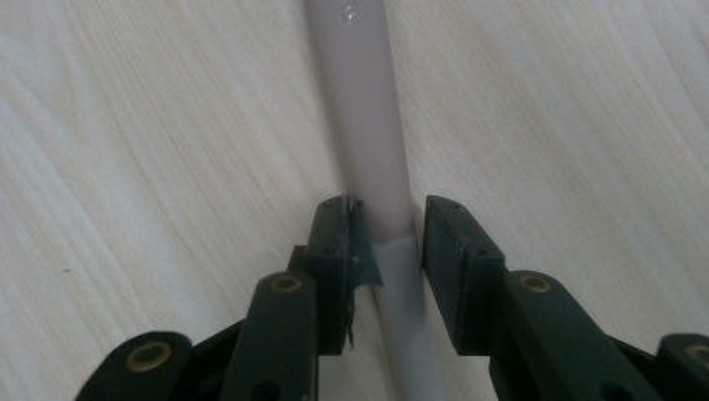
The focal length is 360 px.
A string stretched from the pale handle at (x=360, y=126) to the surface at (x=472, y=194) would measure 4 cm.
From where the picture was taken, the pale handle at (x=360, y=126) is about 11 cm away.
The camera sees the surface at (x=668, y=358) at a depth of 6 cm.
